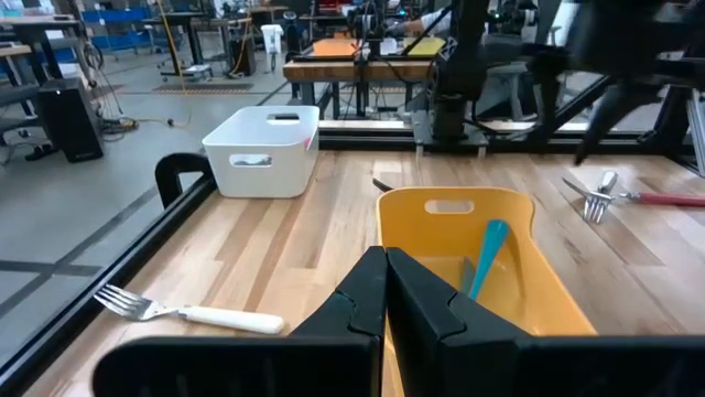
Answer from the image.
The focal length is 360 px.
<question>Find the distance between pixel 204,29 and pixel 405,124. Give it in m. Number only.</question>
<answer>5.63</answer>
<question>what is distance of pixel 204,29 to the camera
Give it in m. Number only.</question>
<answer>5.28</answer>
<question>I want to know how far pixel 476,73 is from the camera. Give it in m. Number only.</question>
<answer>0.57</answer>
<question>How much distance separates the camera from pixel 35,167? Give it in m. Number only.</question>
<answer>2.88</answer>
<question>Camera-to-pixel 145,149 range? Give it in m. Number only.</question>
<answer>3.16</answer>
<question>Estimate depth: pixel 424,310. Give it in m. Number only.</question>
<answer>0.07</answer>
